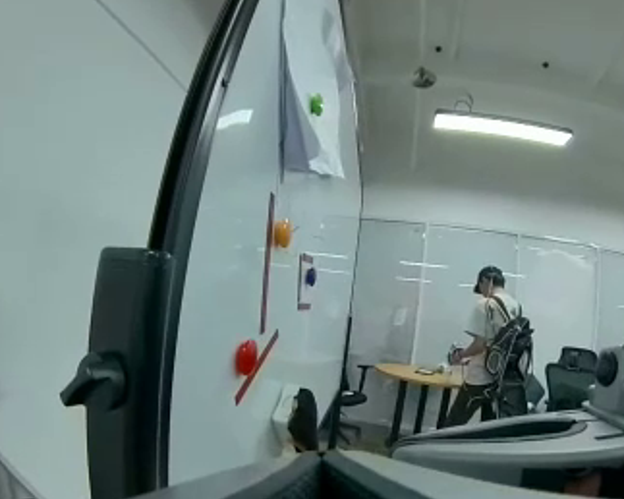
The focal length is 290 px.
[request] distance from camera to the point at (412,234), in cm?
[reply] 345 centimeters
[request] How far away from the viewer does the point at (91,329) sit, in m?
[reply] 0.11 meters
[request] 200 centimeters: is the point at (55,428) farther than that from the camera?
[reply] no
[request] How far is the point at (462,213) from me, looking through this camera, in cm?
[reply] 337 centimeters
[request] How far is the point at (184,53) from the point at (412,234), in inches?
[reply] 114 inches
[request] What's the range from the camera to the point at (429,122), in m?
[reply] 3.40 meters
